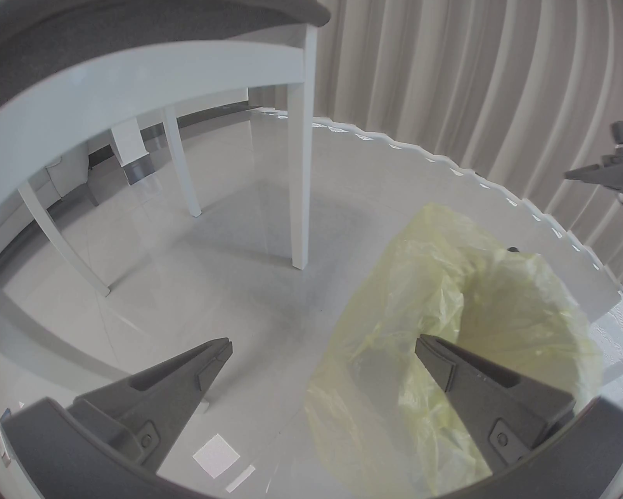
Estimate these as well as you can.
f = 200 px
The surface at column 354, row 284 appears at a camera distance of 42.7 centimetres.
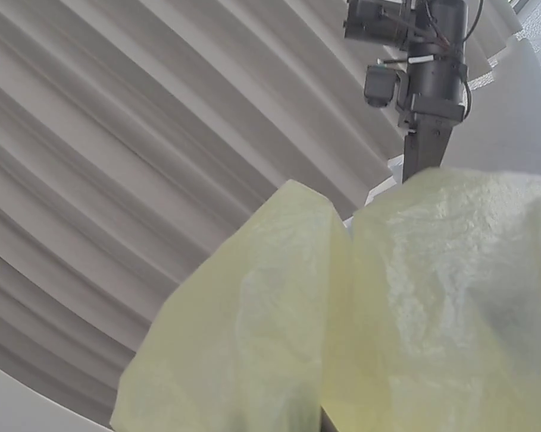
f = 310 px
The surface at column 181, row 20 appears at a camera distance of 104.2 centimetres.
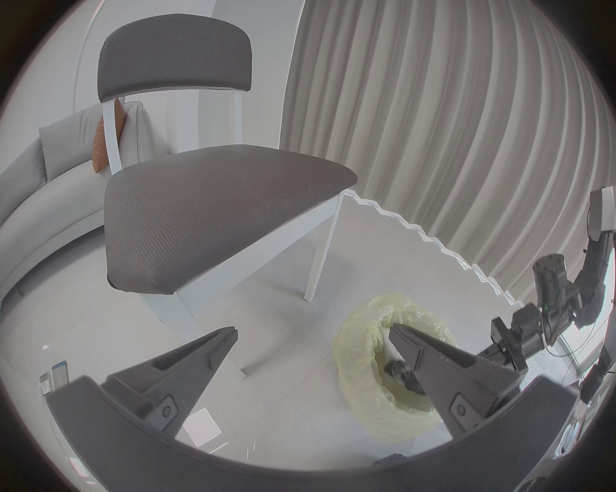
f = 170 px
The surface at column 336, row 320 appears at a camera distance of 53.0 centimetres.
